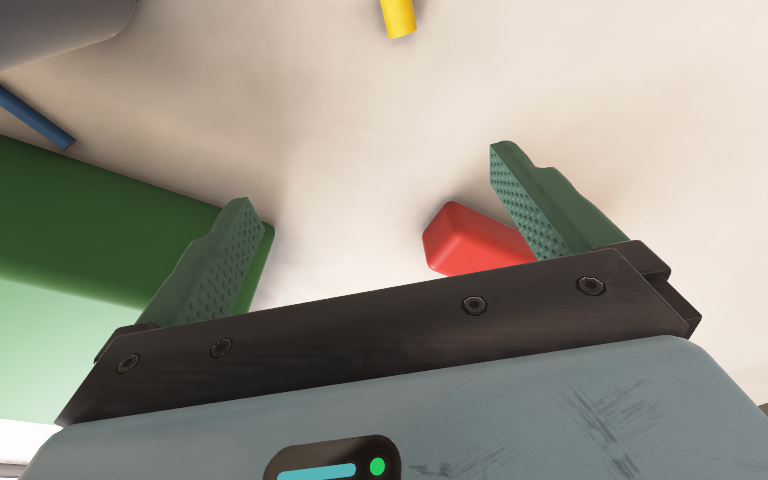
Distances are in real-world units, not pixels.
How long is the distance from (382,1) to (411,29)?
19 millimetres

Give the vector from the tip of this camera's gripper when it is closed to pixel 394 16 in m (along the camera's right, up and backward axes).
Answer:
(0.012, 0.090, -0.013)

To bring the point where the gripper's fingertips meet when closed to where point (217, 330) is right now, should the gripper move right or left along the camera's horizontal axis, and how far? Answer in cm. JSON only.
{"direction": "left", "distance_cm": 2.8}

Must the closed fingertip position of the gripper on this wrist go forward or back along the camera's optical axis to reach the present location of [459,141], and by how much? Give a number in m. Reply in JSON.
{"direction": "forward", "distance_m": 0.073}

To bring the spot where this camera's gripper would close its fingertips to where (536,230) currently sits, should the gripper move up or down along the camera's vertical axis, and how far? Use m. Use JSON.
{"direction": "down", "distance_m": 0.020}

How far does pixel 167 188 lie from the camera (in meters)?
0.239

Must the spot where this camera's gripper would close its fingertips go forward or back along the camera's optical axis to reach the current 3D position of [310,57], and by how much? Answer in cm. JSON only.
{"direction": "forward", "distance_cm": 3.7}

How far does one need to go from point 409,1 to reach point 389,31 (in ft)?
0.053

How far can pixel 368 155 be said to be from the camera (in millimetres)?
228

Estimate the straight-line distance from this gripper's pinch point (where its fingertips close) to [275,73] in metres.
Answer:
0.104

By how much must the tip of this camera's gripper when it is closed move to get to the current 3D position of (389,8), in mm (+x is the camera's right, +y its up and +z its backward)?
(10, 93, -12)

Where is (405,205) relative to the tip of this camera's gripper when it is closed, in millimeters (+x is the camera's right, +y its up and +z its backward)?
(24, 4, -105)

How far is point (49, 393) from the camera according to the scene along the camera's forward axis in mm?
227

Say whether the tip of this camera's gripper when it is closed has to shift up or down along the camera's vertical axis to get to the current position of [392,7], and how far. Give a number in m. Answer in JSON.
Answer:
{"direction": "up", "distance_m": 0.093}

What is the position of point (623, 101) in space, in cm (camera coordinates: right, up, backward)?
(15.6, 9.0, -21.0)

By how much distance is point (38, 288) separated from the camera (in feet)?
0.527

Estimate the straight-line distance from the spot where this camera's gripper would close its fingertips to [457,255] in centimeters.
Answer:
10.5

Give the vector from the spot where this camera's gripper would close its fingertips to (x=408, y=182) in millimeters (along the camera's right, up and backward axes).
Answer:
(25, 20, -92)

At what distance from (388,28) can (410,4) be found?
0.015 meters

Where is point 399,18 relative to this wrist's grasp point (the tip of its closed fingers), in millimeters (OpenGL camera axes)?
(15, 89, -13)
